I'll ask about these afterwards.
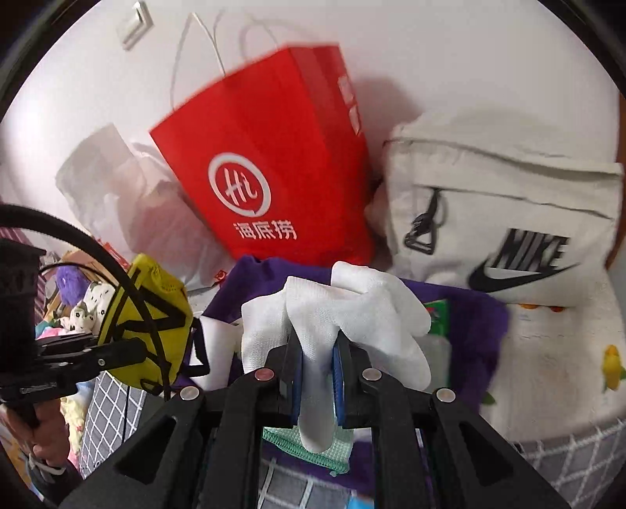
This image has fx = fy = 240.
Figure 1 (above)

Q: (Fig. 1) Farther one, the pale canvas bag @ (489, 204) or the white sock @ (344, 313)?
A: the pale canvas bag
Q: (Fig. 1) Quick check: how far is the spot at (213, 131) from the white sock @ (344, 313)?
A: around 9 inches
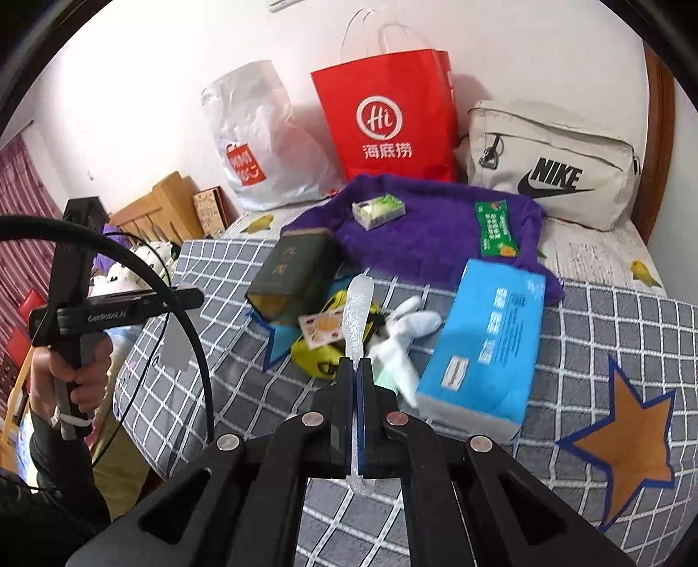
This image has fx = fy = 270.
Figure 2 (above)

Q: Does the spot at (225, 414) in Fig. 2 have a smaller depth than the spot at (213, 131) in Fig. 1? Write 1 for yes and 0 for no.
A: 0
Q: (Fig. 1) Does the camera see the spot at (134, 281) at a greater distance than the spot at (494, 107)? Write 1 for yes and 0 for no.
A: 0
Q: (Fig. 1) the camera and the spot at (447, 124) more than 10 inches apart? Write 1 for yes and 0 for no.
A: 0
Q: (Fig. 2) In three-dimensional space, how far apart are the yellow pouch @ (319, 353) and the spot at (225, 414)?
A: around 6 inches
